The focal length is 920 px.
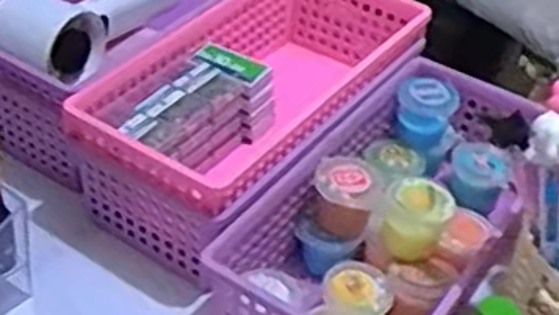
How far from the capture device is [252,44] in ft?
2.141

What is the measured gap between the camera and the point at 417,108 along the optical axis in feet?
1.935

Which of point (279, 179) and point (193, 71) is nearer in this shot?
point (279, 179)

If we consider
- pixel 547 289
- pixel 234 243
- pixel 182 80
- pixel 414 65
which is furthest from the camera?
pixel 414 65

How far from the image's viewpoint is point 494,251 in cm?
48.1

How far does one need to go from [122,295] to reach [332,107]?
0.551ft

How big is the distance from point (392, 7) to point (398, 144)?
111 mm

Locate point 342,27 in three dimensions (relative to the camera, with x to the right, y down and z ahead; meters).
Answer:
(0.045, -0.095, 0.672)

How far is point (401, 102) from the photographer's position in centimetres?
59.0

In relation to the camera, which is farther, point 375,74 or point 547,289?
point 375,74

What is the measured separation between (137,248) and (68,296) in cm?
5.2

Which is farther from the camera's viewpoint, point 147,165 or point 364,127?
point 364,127

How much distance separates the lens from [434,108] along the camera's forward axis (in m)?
0.592

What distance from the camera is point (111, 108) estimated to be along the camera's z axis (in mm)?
536

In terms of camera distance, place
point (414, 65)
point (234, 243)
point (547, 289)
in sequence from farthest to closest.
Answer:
point (414, 65) > point (234, 243) > point (547, 289)

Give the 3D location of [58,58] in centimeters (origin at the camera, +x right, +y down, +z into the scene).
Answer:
(-13.9, -6.2, 56.7)

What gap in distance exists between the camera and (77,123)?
51.6 centimetres

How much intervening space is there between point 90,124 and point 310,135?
0.427 feet

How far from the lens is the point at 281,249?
537mm

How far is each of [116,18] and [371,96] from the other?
17.7 cm

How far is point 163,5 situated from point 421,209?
0.252 metres

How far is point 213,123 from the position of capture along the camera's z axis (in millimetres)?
554

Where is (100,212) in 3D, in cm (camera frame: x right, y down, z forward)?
(-10.8, 3.3, 55.0)
